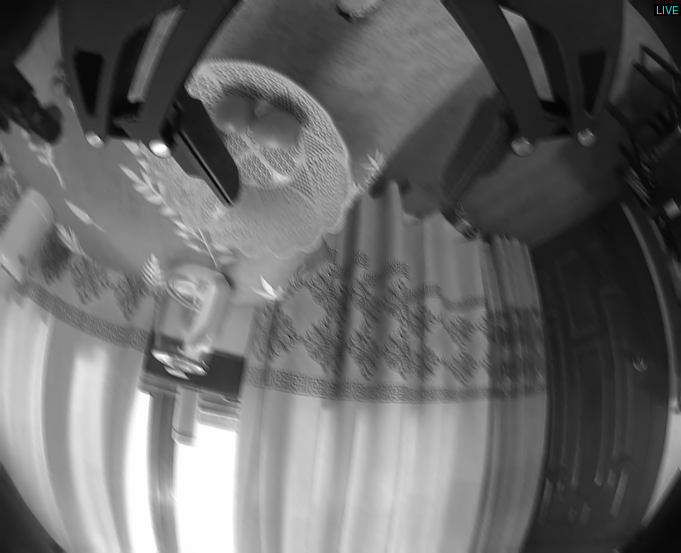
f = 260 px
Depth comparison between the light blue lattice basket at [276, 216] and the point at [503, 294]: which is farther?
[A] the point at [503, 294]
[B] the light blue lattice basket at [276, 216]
A
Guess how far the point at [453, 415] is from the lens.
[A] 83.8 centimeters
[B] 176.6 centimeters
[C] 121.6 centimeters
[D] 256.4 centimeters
A
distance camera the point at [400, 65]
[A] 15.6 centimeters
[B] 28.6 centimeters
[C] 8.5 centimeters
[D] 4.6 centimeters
A
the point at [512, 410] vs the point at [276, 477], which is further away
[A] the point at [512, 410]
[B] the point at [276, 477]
A
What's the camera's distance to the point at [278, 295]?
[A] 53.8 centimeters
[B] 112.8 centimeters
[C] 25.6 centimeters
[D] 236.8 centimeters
A
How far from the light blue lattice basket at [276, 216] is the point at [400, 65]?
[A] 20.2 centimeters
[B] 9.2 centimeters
A
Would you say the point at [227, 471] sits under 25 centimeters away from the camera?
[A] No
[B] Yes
A
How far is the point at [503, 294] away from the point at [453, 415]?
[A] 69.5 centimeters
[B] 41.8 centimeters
A
